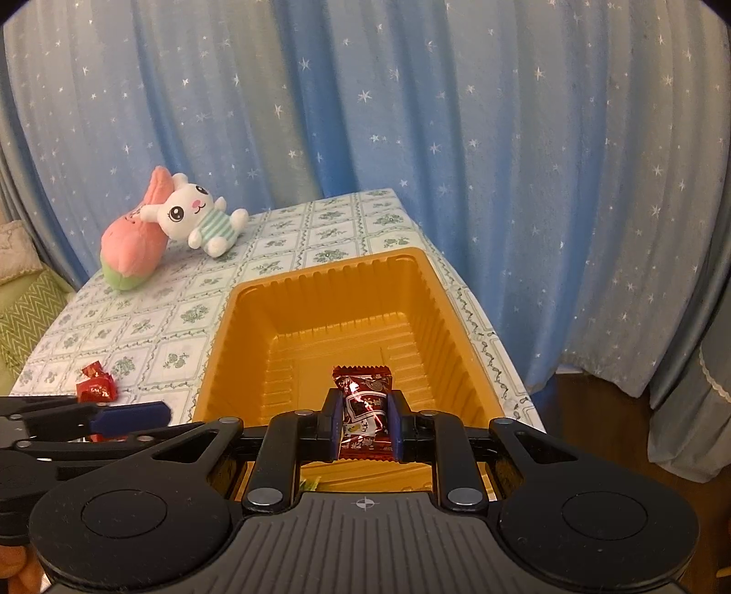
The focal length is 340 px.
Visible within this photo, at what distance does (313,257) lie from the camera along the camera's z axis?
1.666ft

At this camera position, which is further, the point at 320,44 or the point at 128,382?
the point at 320,44

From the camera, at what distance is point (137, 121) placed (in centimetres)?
69.9

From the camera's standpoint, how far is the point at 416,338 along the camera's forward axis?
13.36 inches

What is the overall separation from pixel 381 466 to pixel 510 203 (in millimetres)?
701

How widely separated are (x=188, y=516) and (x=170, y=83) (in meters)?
0.950

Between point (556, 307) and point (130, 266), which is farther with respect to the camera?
point (556, 307)

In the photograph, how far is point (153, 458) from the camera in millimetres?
64

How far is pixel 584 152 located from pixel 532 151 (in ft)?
0.447

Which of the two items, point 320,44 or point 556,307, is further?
point 556,307

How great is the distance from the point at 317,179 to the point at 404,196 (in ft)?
0.674

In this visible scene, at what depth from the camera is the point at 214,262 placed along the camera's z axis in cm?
57.1

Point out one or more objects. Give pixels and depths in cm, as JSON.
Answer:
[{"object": "dark red candy packet", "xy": [366, 402], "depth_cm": 13.0}, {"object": "orange plastic tray", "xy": [320, 293], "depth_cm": 36.5}]

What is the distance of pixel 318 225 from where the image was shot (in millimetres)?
611

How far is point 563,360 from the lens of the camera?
1096mm

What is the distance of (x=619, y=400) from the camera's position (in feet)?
3.200

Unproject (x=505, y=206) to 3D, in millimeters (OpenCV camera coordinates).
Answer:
(333, -260, 736)

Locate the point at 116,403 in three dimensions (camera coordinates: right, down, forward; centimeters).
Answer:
(-30.3, 10.7, 32.8)
